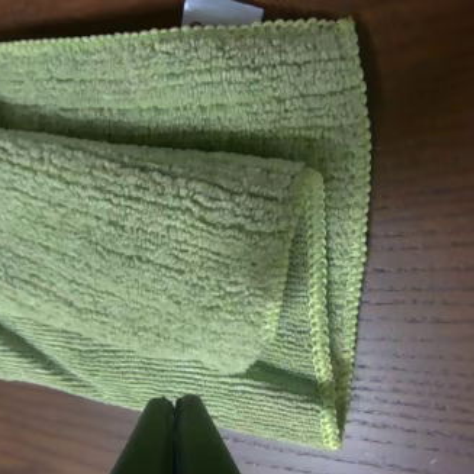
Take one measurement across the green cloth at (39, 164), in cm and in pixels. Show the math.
True size ≈ 12.2 cm
Edges: (39, 41), (39, 383)
Apparent size = 383 − 41 = 342 px
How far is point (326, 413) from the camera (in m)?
0.143
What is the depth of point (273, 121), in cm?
12.2
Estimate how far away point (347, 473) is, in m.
0.158
